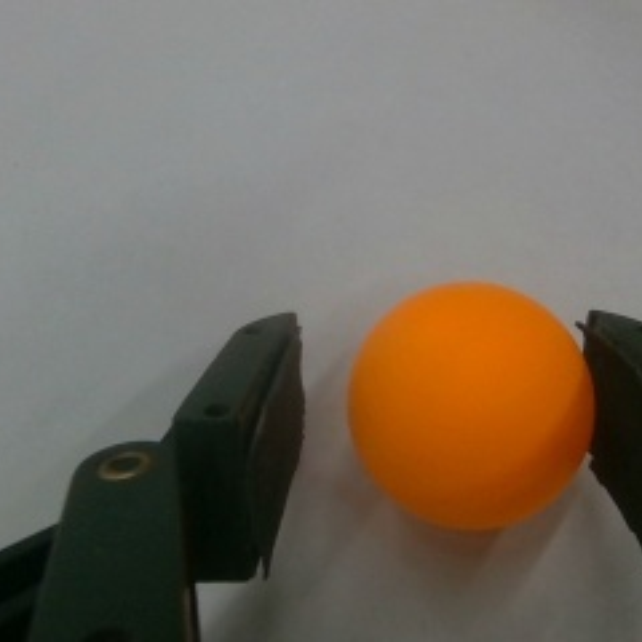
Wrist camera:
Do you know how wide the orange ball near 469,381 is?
about 3.6 cm
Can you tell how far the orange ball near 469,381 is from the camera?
about 8.2 cm
